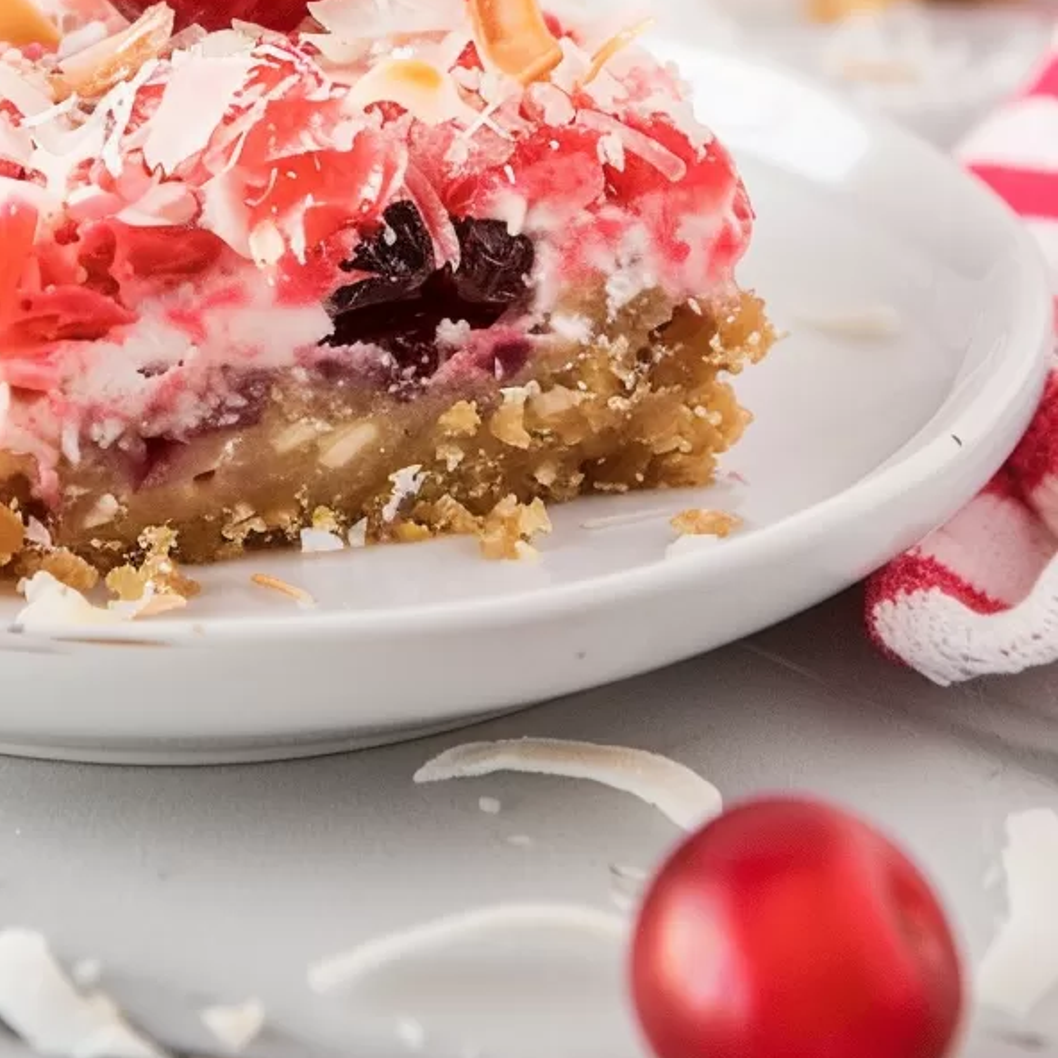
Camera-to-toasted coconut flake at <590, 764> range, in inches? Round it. 13 inches or so.
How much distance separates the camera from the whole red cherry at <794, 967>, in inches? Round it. Approximately 12 inches.
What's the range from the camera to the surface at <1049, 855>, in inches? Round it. The depth is 13 inches.
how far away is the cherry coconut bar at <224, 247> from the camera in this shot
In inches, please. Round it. Around 13 inches.
